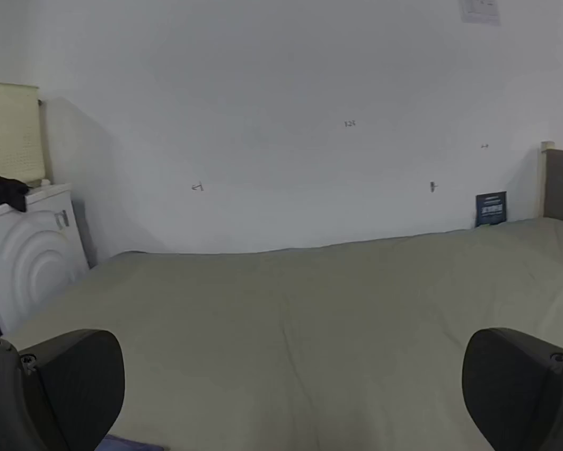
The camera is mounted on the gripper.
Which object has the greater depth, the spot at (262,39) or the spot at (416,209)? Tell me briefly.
The spot at (416,209), I'd say.
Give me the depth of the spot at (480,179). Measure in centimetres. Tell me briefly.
Depth: 112.9 cm.
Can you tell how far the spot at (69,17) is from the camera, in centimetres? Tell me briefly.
The depth is 102.4 cm.
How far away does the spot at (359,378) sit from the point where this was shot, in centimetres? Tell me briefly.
Around 51.1 cm.
